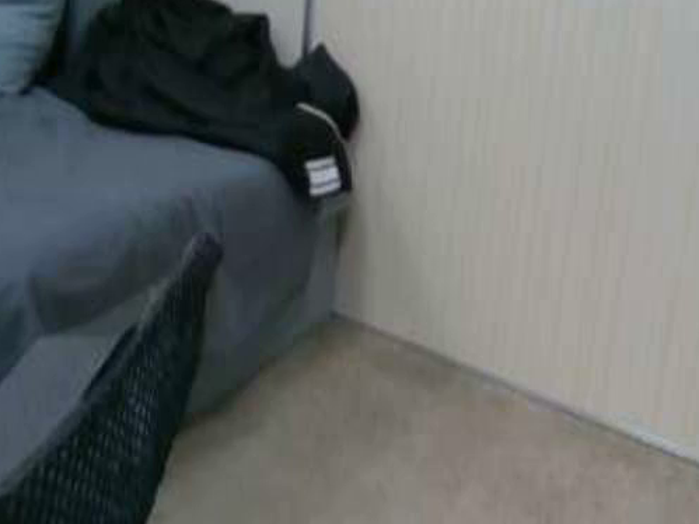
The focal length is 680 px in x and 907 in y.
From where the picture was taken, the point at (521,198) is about 46.2 in away.
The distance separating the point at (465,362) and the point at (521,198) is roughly 10.3 in.
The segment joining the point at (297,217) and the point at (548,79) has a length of 17.7 in.
